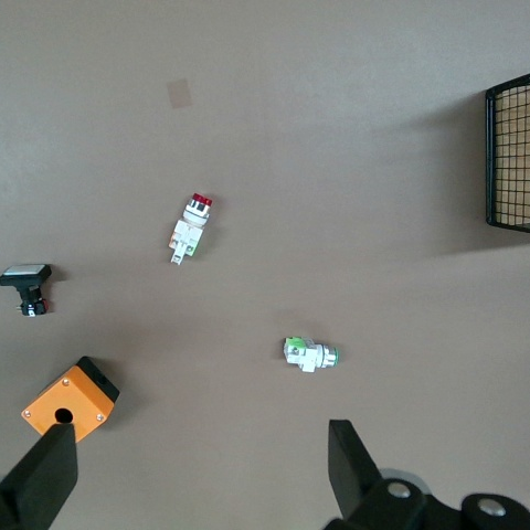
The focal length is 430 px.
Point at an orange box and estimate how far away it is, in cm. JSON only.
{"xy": [82, 398], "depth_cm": 49.8}
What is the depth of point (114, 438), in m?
0.58
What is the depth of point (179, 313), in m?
0.54
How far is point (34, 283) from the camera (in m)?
0.51
